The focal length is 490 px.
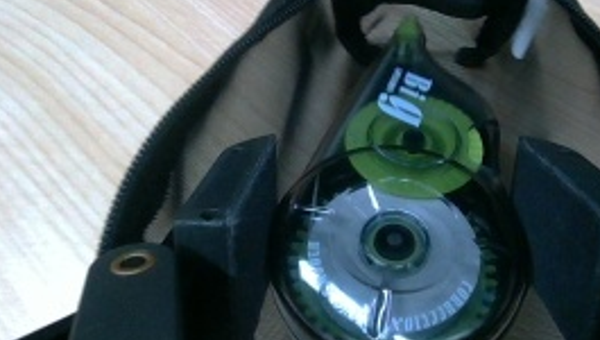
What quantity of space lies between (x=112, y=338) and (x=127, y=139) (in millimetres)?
147

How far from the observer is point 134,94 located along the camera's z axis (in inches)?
7.93

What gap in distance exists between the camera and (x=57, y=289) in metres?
0.169

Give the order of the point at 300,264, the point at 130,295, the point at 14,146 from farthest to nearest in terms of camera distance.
the point at 14,146, the point at 300,264, the point at 130,295

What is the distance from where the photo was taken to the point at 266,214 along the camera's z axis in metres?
0.088

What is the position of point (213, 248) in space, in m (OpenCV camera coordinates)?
(-0.012, 0.011, 0.070)

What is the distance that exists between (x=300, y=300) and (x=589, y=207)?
0.048 meters

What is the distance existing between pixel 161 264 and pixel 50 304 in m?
0.122

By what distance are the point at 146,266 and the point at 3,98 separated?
18.0cm

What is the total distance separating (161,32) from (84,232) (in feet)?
0.294

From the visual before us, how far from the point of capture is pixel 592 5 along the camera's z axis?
0.188m

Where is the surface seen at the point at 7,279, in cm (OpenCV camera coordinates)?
(-9.7, 3.6, 17.4)

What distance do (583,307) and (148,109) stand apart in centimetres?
16.7

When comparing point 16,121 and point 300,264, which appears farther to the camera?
point 16,121

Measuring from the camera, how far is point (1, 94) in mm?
212

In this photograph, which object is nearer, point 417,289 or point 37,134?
point 417,289

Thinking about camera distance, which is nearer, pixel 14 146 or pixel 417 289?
pixel 417 289

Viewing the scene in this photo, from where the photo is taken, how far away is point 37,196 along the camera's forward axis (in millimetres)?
187

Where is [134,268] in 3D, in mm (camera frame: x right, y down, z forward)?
(-22, 13, 68)

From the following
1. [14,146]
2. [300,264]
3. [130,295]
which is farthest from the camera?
[14,146]

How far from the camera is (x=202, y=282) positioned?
0.072 meters

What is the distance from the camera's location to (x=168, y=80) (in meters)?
0.202

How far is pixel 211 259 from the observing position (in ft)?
0.231
